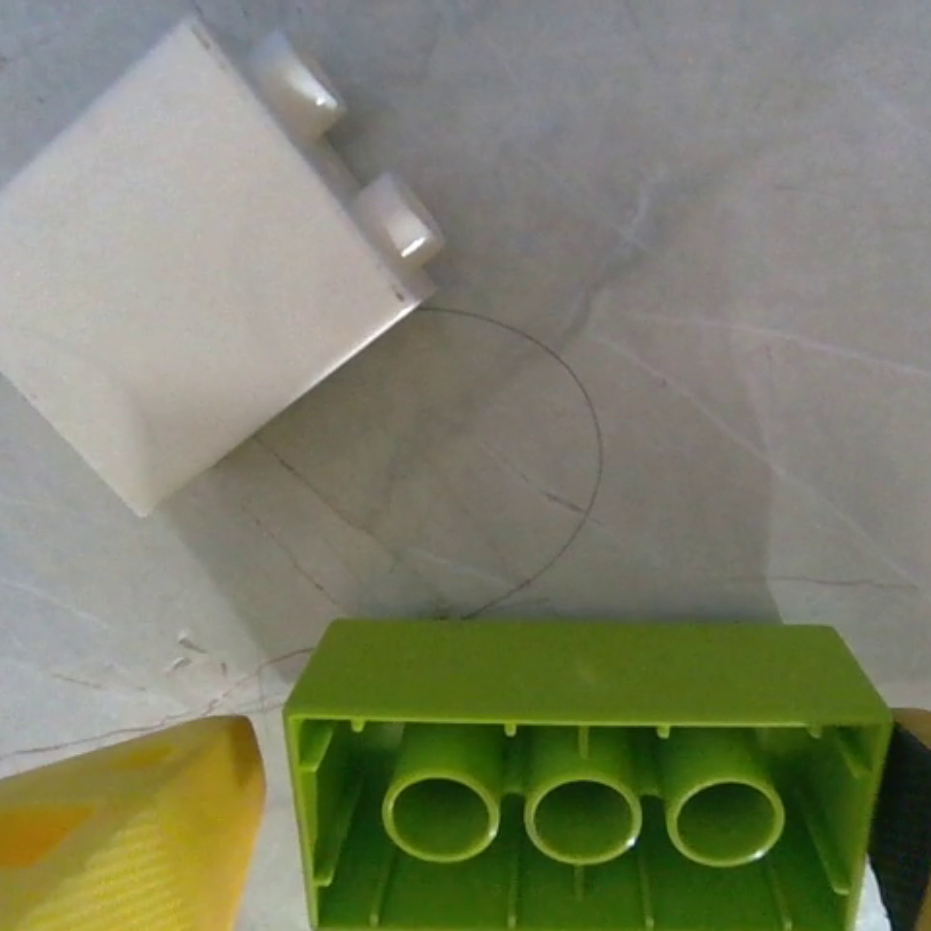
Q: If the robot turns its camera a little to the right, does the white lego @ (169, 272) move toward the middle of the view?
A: no
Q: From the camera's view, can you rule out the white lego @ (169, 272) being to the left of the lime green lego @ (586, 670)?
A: no
